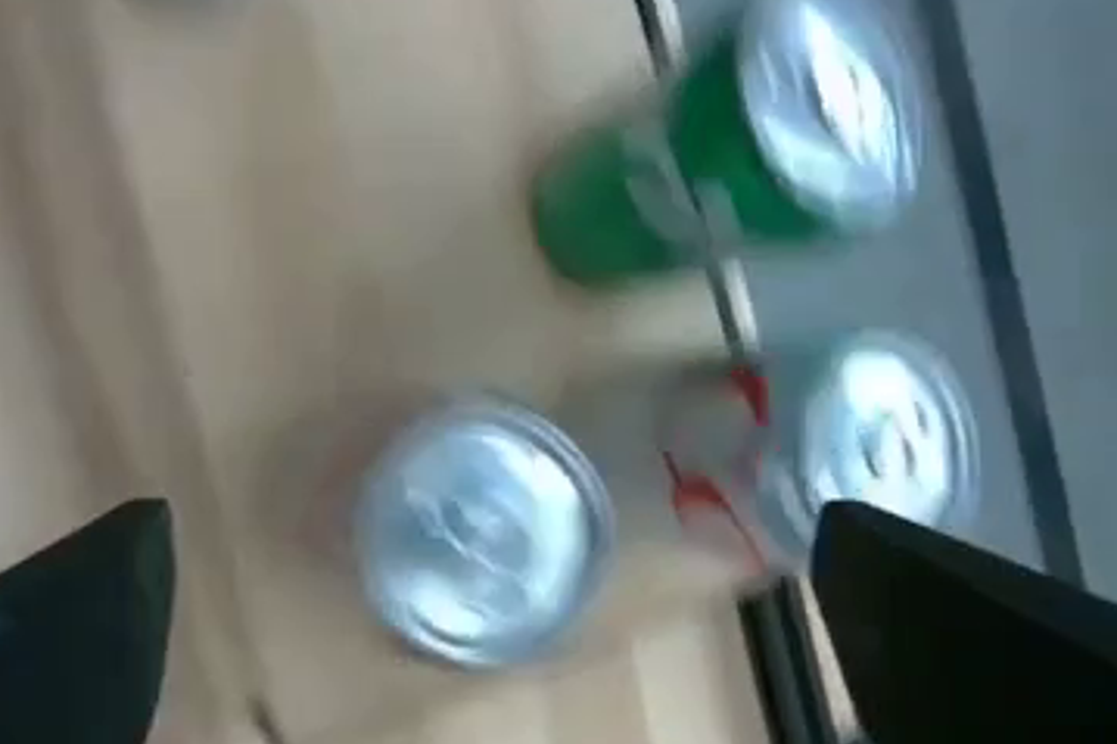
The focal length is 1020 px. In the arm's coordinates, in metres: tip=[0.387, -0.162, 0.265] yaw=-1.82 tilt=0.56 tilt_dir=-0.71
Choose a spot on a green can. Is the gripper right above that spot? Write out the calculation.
Green can: at (776, 129)
Going straight down, the gripper lands at: (275, 529)
Error right in the picture ≈ 0.103 m
Error up in the picture ≈ 0.096 m
Picture right, in the arm's axes = (cos(yaw), sin(yaw)) = (cos(-1.82), sin(-1.82)) = (-0.247, -0.969)
Picture up, in the arm's axes = (-sin(yaw), cos(yaw)) = (0.969, -0.247)
Move = error right * picture right + error up * picture up = 0.103 * (-0.247, -0.969) + 0.096 * (0.969, -0.247) = (0.068, -0.124) m
Target = tip + move = (0.387, -0.162) + (0.068, -0.124) = (0.455, -0.286) m
Distance to move = sqrt(0.068^2 + (-0.124)^2) = 0.141 m
Lined up (within 0.02 m)? 0.141 >= 0.02, so no
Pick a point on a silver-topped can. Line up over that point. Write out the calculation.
Silver-topped can: at (483, 508)
Going straight down, the gripper lands at: (275, 529)
Error right in the picture ≈ 0.031 m
Error up in the picture ≈ 0.006 m
Picture right, in the arm's axes = (cos(yaw), sin(yaw)) = (cos(-1.82), sin(-1.82)) = (-0.247, -0.969)
Picture up, in the arm's axes = (-sin(yaw), cos(yaw)) = (0.969, -0.247)
Move = error right * picture right + error up * picture up = 0.031 * (-0.247, -0.969) + 0.006 * (0.969, -0.247) = (-0.002, -0.032) m
Target = tip + move = (0.387, -0.162) + (-0.002, -0.032) = (0.385, -0.194) m
Distance to move = sqrt((-0.002)^2 + (-0.032)^2) = 0.032 m
Lined up already (within 0.02 m)? 0.032 >= 0.02, so no
